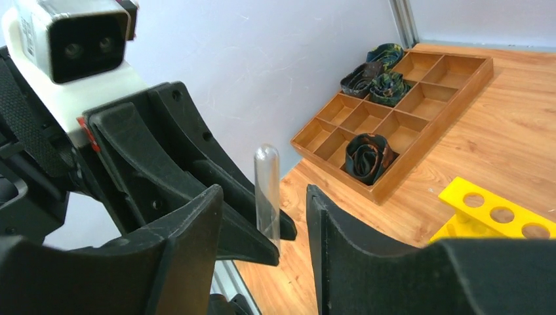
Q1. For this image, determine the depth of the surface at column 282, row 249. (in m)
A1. It's 0.558m away.

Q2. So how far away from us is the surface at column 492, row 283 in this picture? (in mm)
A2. Around 31mm.

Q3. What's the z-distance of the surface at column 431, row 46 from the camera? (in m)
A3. About 0.693m from the camera.

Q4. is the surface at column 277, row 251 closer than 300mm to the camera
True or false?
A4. true

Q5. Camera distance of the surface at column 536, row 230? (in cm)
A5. 29.3cm from the camera.

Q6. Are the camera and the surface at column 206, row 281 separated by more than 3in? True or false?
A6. true

